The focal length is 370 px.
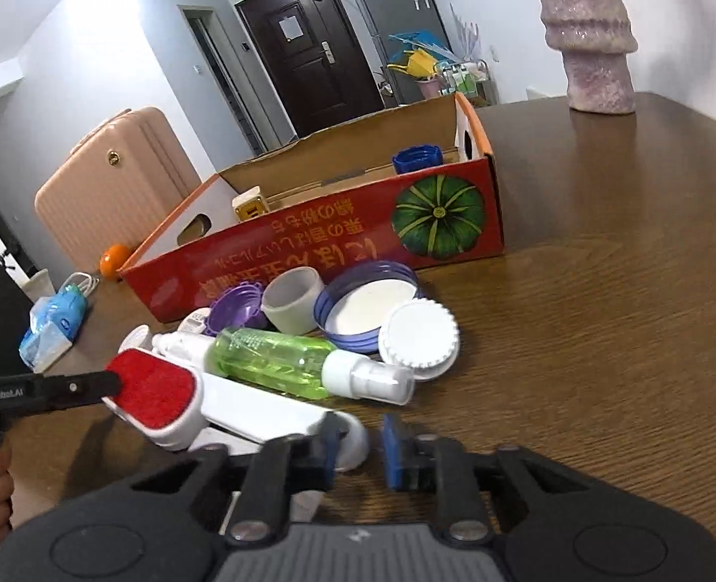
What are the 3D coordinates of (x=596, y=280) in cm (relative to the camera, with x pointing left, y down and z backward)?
(-13.9, -1.0, -18.7)

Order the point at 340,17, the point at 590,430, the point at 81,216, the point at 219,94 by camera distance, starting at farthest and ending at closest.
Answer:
the point at 340,17, the point at 219,94, the point at 81,216, the point at 590,430

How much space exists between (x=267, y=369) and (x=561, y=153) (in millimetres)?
344

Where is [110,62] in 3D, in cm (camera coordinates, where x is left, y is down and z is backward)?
(186.1, -182.2, -196.9)

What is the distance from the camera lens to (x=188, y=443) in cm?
18.6

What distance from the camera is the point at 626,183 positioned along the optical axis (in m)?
0.25

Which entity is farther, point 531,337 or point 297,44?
point 297,44

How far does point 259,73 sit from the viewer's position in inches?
152.90

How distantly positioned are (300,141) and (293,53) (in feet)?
14.76

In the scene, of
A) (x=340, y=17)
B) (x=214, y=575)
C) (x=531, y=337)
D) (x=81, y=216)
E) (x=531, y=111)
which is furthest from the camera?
(x=340, y=17)

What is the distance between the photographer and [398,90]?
271.6 centimetres

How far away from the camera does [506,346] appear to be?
0.581 ft

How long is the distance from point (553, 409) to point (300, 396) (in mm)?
128

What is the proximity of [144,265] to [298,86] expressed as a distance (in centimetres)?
467.6

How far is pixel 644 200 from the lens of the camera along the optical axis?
0.739 ft

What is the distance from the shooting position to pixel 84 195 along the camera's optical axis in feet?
1.66

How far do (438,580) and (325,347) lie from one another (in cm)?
14.9

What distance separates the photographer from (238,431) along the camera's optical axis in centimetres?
16.5

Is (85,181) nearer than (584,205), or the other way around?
(584,205)

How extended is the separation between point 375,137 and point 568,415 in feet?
1.19

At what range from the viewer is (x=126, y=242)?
0.57 meters

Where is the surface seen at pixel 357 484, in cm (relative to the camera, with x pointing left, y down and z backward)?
(0.0, 8.4, -14.7)

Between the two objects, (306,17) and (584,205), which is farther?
(306,17)
